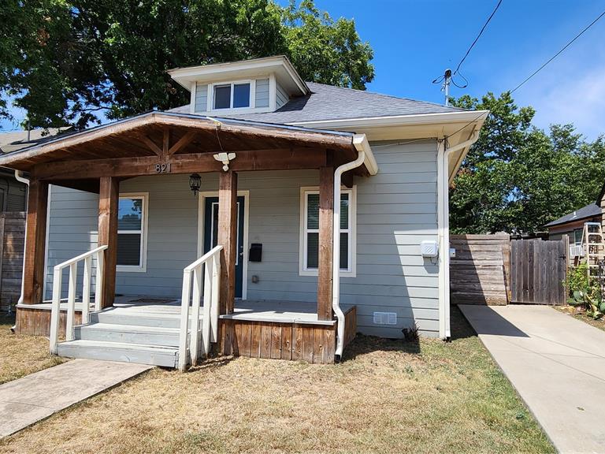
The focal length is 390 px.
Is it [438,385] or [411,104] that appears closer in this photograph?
[438,385]

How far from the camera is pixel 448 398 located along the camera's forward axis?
3399mm

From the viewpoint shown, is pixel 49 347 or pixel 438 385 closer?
pixel 438 385

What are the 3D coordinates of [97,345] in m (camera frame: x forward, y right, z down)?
(4.57, -2.37, 1.37)

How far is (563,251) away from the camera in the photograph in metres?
8.78

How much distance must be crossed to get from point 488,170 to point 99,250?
16.8m

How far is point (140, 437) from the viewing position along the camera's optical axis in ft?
8.87

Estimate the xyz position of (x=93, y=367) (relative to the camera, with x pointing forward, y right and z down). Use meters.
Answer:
(4.24, -2.25, 1.51)

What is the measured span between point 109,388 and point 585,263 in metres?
9.11

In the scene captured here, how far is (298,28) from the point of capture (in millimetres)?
18607

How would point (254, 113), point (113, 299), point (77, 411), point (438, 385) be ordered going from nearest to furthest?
point (77, 411), point (438, 385), point (113, 299), point (254, 113)

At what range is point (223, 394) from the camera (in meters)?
3.51

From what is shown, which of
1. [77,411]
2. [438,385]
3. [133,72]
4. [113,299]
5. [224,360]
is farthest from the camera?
[133,72]

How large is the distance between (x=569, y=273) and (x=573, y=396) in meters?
6.25

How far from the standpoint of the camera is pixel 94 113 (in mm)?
15045

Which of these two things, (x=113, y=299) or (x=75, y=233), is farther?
(x=75, y=233)

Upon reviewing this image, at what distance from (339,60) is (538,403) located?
18422 millimetres

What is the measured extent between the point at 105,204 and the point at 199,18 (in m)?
10.1

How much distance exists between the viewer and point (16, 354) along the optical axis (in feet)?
15.5

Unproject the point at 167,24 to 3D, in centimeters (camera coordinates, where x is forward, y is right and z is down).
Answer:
(1328, -456, -688)

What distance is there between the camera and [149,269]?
22.9 feet

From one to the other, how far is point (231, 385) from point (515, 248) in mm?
7964

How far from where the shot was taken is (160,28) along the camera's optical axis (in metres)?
13.2
